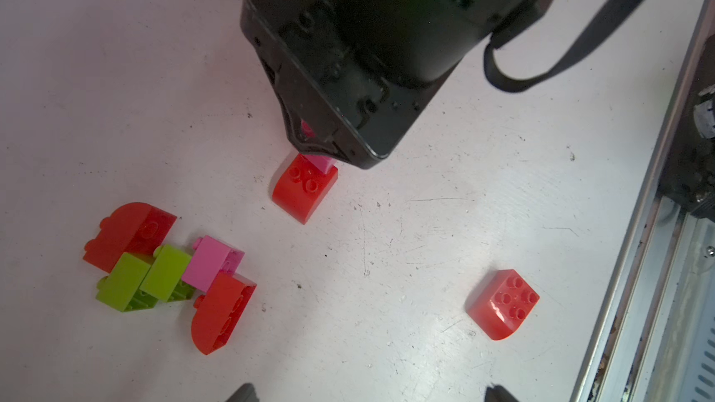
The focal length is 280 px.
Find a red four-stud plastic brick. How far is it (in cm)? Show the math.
Location: (501, 308)
Edges: (483, 330), (523, 280)
Span in the image = √((523 − 483)² + (330 − 280)²) = 64 px
Actual span ≈ 5.0 cm
Depth = focal length × actual span / span in the image = 280 × 5.0 / 64 = 21.9 cm
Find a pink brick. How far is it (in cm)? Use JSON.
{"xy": [215, 258], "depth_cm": 18.7}
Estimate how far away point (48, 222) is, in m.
0.206
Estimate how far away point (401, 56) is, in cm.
9.5
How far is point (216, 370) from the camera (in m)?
0.207
